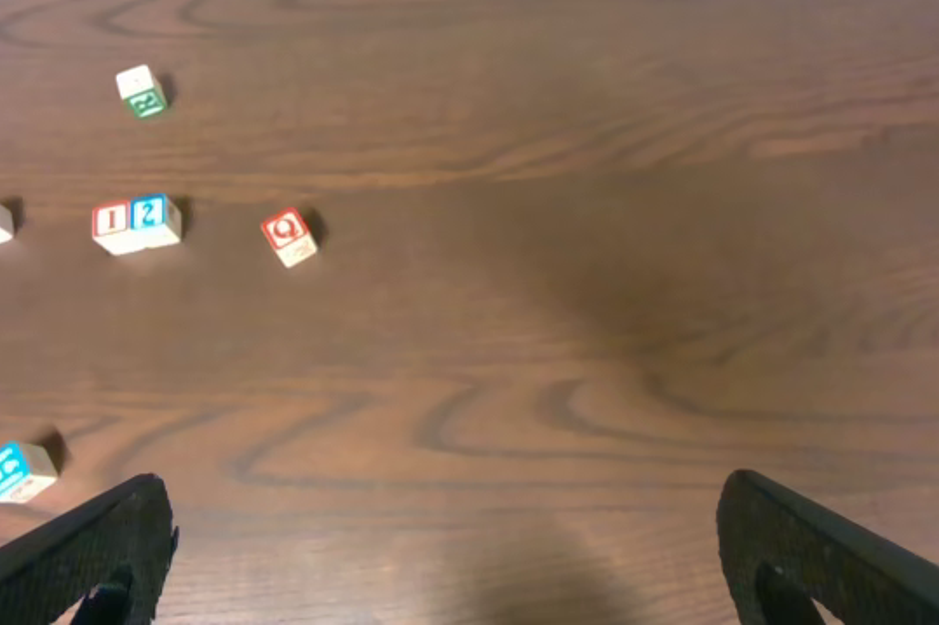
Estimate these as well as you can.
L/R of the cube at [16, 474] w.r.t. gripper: Left.
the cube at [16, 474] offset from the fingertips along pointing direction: 0.23 meters.
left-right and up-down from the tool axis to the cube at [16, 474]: 0.29 meters to the left and 0.19 meters down.
